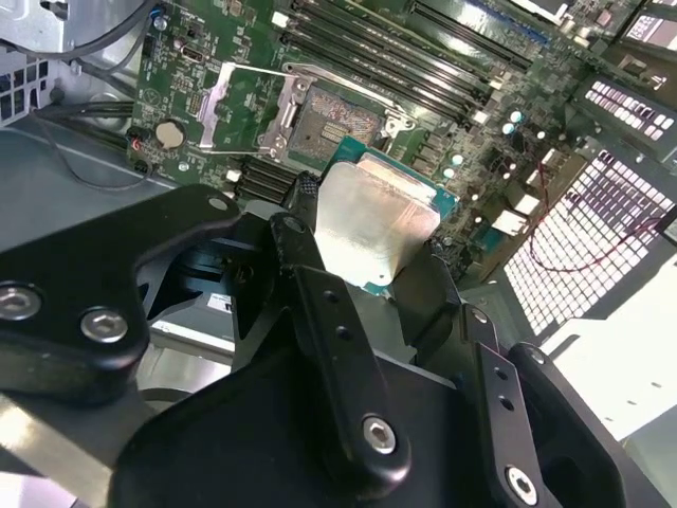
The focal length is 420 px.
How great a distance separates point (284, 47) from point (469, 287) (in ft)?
0.778

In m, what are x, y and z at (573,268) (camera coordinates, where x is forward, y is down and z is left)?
(0.266, 0.010, -0.152)

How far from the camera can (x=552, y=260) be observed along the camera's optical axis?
28.7 centimetres

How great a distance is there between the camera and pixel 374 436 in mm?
62

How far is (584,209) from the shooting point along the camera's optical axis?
0.275m

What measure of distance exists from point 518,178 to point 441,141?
7.0 cm

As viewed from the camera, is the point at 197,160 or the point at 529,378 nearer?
the point at 529,378

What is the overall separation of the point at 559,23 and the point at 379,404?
22.4cm

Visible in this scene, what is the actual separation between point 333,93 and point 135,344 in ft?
0.874

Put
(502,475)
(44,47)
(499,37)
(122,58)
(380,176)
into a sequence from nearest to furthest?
(502,475)
(380,176)
(44,47)
(499,37)
(122,58)

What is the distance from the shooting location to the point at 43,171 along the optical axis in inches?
11.39

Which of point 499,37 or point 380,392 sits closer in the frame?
point 380,392

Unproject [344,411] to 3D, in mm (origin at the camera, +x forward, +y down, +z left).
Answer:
(63, 24, -1)

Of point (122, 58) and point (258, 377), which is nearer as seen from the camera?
point (258, 377)

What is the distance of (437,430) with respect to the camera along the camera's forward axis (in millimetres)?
76

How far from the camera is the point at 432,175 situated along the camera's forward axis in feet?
1.087

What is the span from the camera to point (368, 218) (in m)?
0.145

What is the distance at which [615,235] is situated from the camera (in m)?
0.245

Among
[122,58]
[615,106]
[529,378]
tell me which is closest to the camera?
[529,378]

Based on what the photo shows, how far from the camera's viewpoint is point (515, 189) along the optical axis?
0.321 meters

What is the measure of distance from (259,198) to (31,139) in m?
0.175

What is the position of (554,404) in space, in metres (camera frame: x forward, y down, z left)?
(0.102, 0.037, -0.053)

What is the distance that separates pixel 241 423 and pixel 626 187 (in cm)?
27.3
